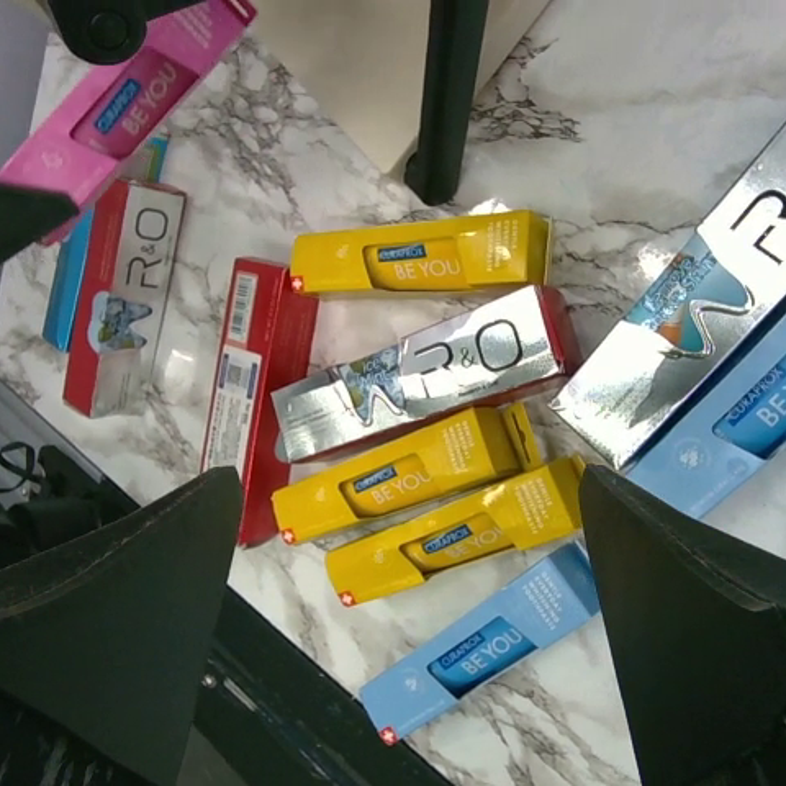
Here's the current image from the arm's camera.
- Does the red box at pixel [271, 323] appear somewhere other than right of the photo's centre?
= yes
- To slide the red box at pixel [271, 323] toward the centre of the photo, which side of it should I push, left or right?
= left
